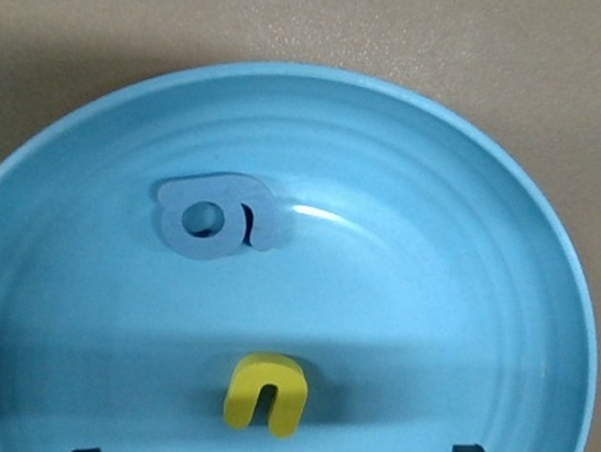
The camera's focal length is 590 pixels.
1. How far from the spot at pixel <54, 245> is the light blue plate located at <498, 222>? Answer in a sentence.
It comes to 127 mm.
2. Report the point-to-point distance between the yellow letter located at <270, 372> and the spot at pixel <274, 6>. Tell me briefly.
Around 106 mm.
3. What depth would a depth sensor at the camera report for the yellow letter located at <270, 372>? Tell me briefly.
Depth: 177 mm.
